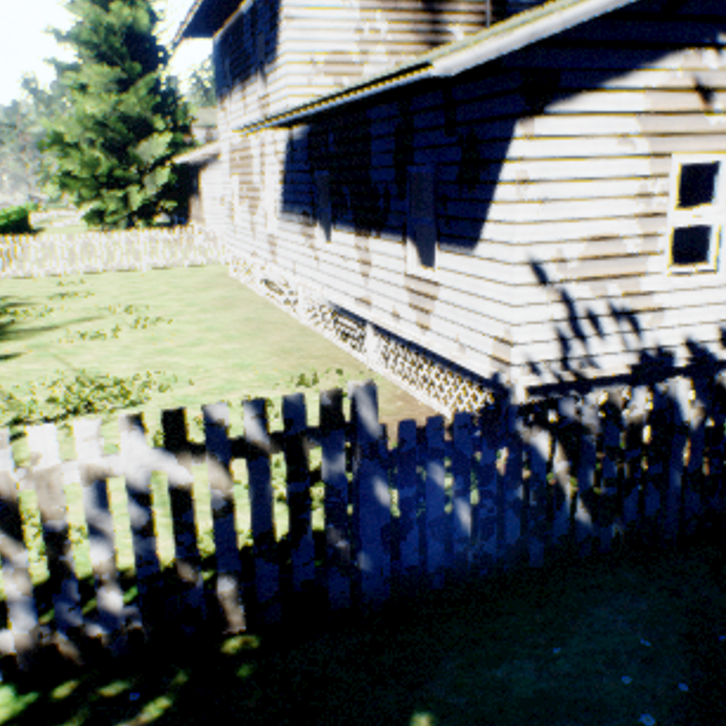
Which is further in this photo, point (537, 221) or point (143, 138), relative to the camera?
point (143, 138)

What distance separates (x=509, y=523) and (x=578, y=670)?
139cm

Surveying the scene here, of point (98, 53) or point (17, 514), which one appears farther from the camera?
point (98, 53)

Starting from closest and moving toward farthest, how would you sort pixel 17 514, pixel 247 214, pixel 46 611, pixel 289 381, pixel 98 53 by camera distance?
pixel 17 514 < pixel 46 611 < pixel 289 381 < pixel 247 214 < pixel 98 53

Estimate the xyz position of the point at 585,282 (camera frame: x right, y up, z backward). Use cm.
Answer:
(264, 95, -905)

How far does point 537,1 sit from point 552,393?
1323 centimetres

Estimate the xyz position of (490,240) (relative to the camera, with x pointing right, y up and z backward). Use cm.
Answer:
(153, 147, -912)

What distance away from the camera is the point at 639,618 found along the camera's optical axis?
6.07 m

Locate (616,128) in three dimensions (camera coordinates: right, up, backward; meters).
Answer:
(2.89, 2.67, -8.73)

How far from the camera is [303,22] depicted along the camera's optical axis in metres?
16.9

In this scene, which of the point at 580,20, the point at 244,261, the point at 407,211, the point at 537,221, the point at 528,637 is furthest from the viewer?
the point at 244,261

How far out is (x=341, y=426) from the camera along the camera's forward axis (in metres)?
5.78

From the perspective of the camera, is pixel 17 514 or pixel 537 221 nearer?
pixel 17 514

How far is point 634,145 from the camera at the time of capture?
349 inches

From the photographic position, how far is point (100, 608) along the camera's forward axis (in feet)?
17.9

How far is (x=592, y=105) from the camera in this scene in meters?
8.57

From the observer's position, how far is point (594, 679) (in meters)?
5.35

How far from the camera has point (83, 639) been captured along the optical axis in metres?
5.47

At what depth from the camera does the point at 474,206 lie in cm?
943

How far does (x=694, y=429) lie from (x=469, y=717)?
3.52 m

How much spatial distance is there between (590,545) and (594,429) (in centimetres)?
111

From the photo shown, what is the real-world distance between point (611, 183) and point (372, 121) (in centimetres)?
484

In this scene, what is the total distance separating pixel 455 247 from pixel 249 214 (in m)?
14.1
